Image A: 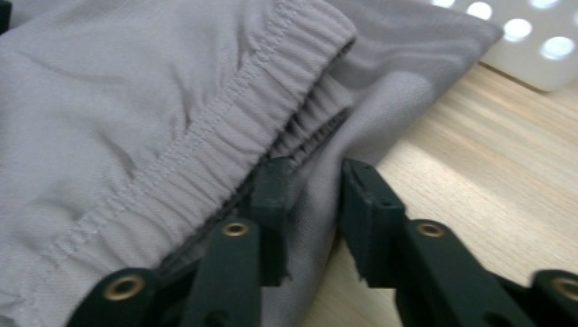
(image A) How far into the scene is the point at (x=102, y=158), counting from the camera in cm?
10.1 centimeters.

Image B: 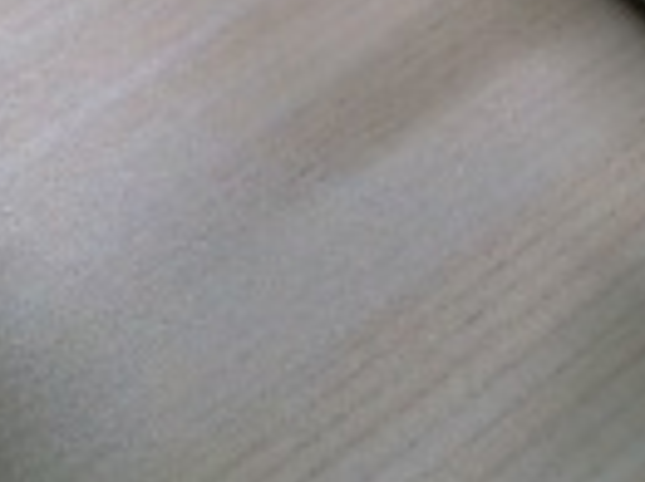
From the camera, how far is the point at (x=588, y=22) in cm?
12.2 centimeters.

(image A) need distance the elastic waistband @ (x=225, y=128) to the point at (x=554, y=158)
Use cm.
12.8 centimeters.

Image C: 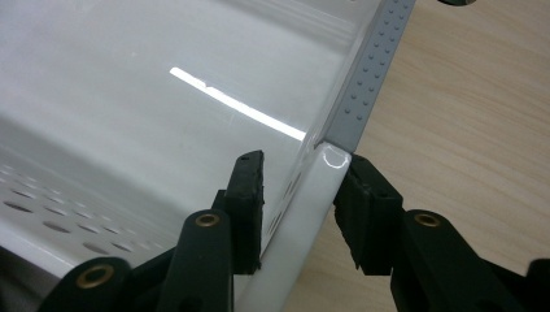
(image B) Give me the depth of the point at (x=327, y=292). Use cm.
10.7 centimeters.

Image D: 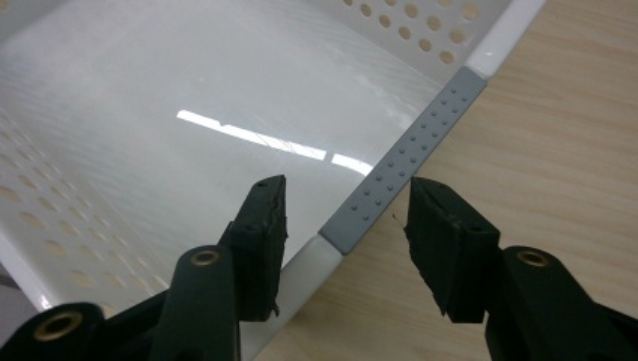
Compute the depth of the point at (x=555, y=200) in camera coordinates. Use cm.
18.4 centimeters.

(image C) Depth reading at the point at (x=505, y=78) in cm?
20.2 centimeters.

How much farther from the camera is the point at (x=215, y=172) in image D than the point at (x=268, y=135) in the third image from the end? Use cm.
8.4 centimeters.

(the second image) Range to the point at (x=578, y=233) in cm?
11.1 centimeters.

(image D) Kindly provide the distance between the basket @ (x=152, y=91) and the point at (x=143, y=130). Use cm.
3.0 centimeters.

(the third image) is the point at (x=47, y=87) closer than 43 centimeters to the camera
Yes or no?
Yes.

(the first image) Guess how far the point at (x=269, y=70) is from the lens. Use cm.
10.3 centimeters.

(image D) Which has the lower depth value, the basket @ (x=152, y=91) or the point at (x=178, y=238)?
The point at (x=178, y=238).

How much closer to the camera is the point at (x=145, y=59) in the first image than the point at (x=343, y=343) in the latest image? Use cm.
3.6 centimeters.

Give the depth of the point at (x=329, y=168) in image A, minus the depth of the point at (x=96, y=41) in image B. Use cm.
-2.2 centimeters.

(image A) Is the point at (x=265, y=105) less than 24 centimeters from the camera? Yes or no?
Yes.

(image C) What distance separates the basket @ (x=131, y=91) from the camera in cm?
19.0 centimeters.

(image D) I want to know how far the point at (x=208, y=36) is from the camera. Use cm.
23.4 centimeters.

